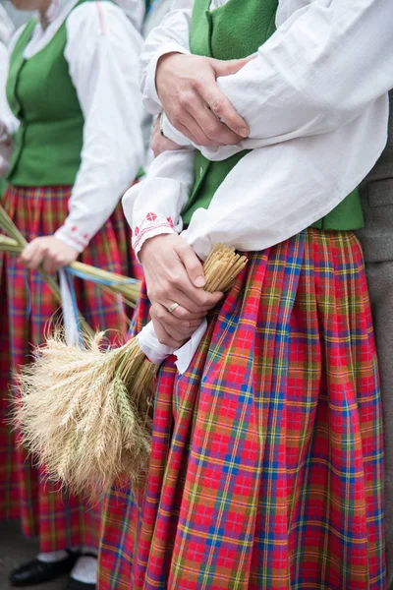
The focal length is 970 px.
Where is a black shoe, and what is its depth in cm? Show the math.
Location: (41, 571)
Endpoints: (10, 580), (77, 559)
Span in pixels = sqrt((77 - 10)**2 + (580 - 559)**2) = 70 px
Actual span ~ 17.3 cm
Depth = focal length * actual span / span in pixels = 970 * 17.3 / 70 = 239.7 cm
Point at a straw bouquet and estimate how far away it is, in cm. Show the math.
Location: (97, 401)
Endpoints: (44, 466), (227, 248)
Span in pixels = sqrt((227 - 44)**2 + (466 - 248)**2) = 285 px
Actual span ~ 47.2 cm
Depth = focal length * actual span / span in pixels = 970 * 47.2 / 285 = 160.6 cm
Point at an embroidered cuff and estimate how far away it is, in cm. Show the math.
Location: (150, 230)
Endpoints: (133, 244), (170, 217)
Span in pixels = sqrt((170 - 133)**2 + (244 - 217)**2) = 46 px
Actual span ~ 7.3 cm
Depth = focal length * actual span / span in pixels = 970 * 7.3 / 46 = 153.9 cm
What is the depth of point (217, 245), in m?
1.472
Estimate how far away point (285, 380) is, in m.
1.477
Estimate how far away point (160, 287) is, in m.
1.505
